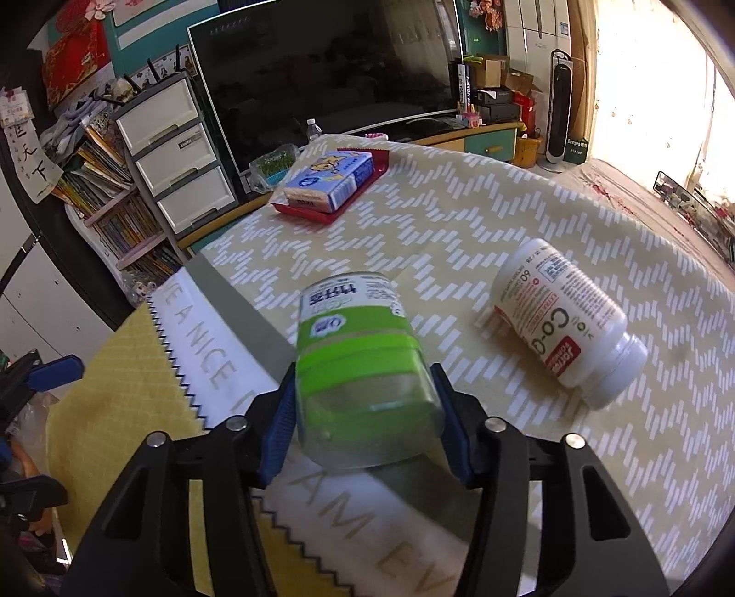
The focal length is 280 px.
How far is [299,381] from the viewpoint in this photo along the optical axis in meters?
0.094

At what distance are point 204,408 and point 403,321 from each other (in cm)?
13.0

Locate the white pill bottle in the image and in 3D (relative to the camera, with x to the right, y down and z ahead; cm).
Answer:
[568, 322], at (8.3, 0.9, 9.4)

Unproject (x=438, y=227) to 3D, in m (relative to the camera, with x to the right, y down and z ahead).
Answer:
(0.057, -0.057, 0.207)

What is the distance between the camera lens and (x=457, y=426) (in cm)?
7.7

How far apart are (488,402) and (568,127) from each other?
236.3cm

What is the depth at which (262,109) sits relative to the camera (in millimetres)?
1052

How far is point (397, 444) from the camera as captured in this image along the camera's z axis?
9.2 cm

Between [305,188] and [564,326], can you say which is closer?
[564,326]

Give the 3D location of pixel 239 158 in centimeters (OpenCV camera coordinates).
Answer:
(-60.9, -69.1, 114.9)

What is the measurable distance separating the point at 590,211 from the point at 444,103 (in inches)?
69.99

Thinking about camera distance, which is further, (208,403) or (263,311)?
(263,311)

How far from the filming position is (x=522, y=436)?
2.60 inches

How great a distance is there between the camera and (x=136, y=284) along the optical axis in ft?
3.488

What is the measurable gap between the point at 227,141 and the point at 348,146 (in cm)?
110.8

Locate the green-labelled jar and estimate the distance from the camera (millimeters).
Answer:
(363, 363), 90 millimeters

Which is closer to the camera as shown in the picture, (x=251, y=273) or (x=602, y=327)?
(x=602, y=327)

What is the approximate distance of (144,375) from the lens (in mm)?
165

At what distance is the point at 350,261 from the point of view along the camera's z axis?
20.0 cm
